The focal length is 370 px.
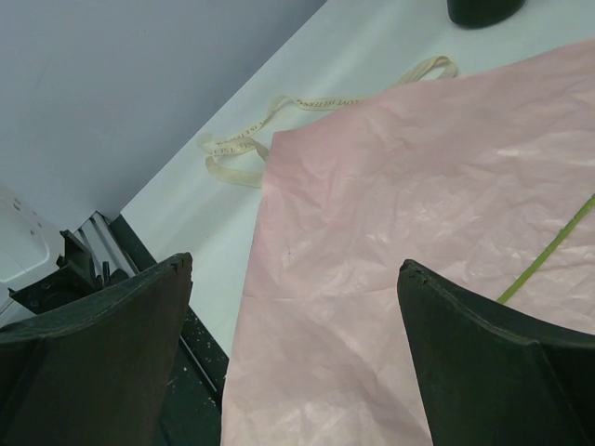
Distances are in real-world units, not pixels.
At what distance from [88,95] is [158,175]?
0.173m

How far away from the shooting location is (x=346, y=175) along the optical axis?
0.430 metres

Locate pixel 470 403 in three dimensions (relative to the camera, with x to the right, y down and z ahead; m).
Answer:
(0.041, 0.043, 0.086)

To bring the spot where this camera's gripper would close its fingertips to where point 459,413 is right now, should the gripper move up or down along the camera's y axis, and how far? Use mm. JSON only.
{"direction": "down", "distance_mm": 31}

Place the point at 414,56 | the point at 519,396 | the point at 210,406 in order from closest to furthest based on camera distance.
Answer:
the point at 519,396, the point at 210,406, the point at 414,56

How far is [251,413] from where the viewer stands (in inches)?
12.29

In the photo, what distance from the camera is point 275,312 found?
1.214 feet

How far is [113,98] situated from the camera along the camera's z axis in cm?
64.0

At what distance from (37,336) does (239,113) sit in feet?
2.076

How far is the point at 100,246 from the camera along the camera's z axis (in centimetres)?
62.3

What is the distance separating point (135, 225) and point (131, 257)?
66 mm

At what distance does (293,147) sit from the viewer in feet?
1.660

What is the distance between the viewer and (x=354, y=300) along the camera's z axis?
35.0 cm

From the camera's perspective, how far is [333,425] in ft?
0.944

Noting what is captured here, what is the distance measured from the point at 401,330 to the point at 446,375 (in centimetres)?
22.7

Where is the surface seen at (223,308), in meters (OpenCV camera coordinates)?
(-0.089, 0.102, 0.428)

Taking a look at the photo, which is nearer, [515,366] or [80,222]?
[515,366]

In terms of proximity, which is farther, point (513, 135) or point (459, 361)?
point (513, 135)

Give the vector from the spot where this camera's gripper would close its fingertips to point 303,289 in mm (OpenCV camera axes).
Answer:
(8, 51, 228)

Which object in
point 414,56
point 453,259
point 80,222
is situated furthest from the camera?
point 80,222

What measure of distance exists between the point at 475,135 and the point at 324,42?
0.383 metres

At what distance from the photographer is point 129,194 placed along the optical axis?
0.730 metres

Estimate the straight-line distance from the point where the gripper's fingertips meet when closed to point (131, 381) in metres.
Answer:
0.071

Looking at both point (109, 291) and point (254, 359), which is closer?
point (109, 291)

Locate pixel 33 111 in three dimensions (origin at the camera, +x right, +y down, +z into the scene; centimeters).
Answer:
(-42.7, -17.9, 57.8)

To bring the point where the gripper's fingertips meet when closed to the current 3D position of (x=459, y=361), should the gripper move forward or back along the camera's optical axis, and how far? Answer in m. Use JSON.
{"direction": "back", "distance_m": 0.057}

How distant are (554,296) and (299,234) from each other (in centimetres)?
24.3
